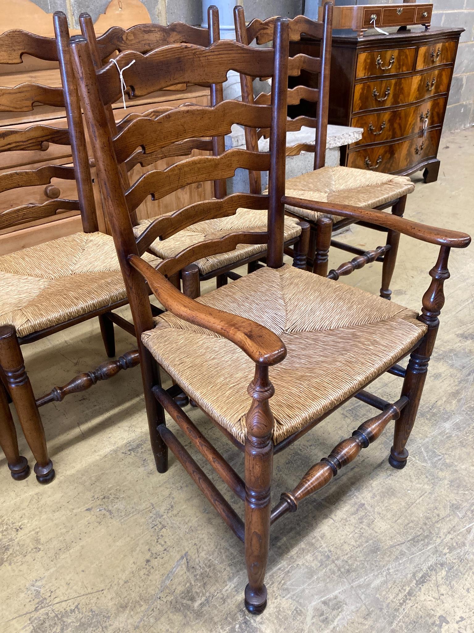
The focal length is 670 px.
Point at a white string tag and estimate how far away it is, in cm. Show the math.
Position in the image: (121, 79)
Opposite edges: (114, 59), (124, 109)
Size in the image = sqrt((124 - 114)^2 + (109 - 59)^2) = 51 px
Real size: about 11.9 cm
Distance = focal length * real size / size in the image = 670 * 11.9 / 51 = 156.3 cm
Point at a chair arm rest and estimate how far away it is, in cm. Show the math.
Position in the image: (214, 318)
Opposite edges: (127, 259), (283, 358)
Size in the image = sqrt((283 - 127)^2 + (358 - 259)^2) = 185 px
Real size: about 38.7 cm
Distance = focal length * real size / size in the image = 670 * 38.7 / 185 = 140.2 cm
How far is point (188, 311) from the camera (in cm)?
146.6
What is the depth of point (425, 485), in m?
2.041
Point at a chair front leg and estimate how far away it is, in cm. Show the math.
Position in the image: (258, 489)
Opposite edges: (256, 612), (259, 365)
Size in the image = sqrt((259 - 256)^2 + (612 - 365)^2) = 247 px
Real size: about 55.6 cm
Distance = focal length * real size / size in the image = 670 * 55.6 / 247 = 150.8 cm
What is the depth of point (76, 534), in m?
1.911
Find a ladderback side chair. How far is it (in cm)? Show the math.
Position in the image: (322, 175)
Opposite edges: (241, 7), (388, 296)
Size in the image = sqrt((388 - 241)^2 + (296 - 7)^2) = 324 px
Real size: about 128.7 cm
Distance = focal length * real size / size in the image = 670 * 128.7 / 324 = 266.1 cm
